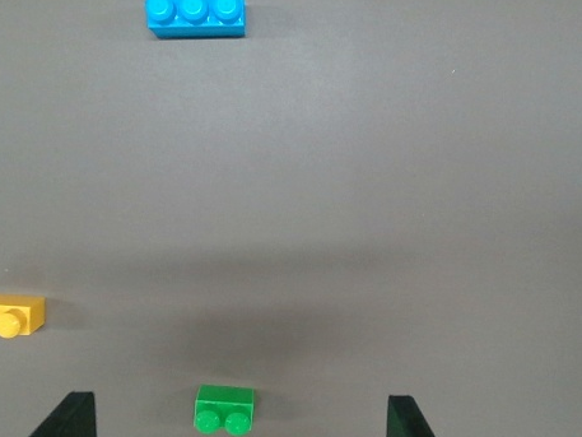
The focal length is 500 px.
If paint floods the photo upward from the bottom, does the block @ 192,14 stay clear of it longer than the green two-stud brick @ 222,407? Yes
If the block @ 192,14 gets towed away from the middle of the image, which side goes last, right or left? Right
